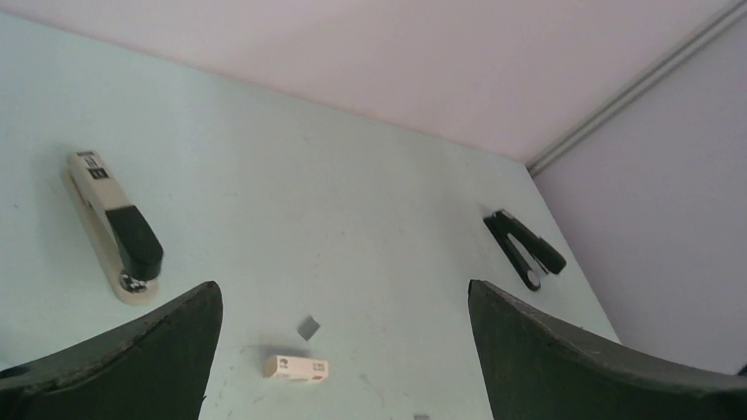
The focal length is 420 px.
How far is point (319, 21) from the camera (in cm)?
55.9
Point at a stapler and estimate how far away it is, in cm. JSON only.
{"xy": [121, 237], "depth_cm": 34.4}
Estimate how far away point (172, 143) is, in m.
0.492
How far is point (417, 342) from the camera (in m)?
0.527
